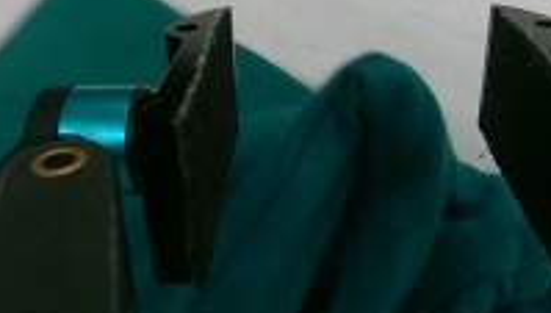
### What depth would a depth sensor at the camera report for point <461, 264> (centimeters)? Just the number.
13.5

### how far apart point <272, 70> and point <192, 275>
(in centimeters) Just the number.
11.1

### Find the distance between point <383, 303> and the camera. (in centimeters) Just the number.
13.3

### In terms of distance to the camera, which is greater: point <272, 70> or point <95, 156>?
point <272, 70>

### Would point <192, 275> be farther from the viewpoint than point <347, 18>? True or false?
False

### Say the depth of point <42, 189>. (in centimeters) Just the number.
7.1

